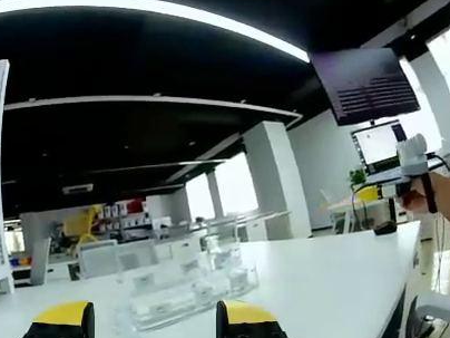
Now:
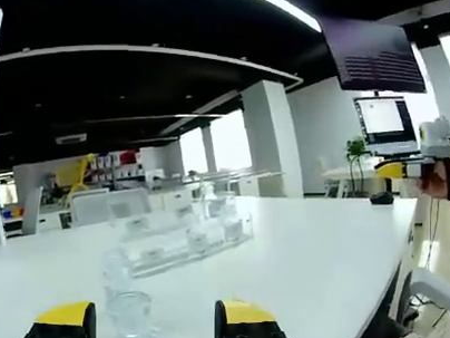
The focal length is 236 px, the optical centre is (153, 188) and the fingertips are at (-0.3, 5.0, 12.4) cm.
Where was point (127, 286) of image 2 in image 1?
out of view
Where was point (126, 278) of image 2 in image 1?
[135, 333]
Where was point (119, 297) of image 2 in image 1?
out of view
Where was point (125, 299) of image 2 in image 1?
out of view
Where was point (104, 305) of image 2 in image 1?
out of view
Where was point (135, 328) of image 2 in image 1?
out of view
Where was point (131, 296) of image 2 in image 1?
out of view
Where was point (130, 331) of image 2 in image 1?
out of view
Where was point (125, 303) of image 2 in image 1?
out of view
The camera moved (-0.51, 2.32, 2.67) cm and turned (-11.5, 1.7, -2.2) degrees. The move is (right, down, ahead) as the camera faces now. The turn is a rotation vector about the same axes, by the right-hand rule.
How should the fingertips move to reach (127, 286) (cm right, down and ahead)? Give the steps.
Same point in image 1: out of view, so can't triangulate
Depth ≈ 27.2 cm
Right of the camera ≈ -3.2 cm
Down from the camera ≈ 12.1 cm
From the fingertips = (right, down, depth) - fingertips = (-3.2, 12.1, 27.2) - (-0.3, 5.0, 12.4) = (-2.9, 7.1, 14.8) cm
If I closed now, would that point be between the fingertips? no
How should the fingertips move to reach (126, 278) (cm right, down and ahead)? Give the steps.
Same point in image 1: (135, 333)
Lens distortion: too large to triangulate
Depth ≈ 27.5 cm
Right of the camera ≈ -3.3 cm
Down from the camera ≈ 11.1 cm
From the fingertips = (right, down, depth) - fingertips = (-3.3, 11.1, 27.5) - (-0.3, 5.0, 12.4) = (-3.0, 6.1, 15.1) cm
If I closed now, would that point be between the fingertips? no
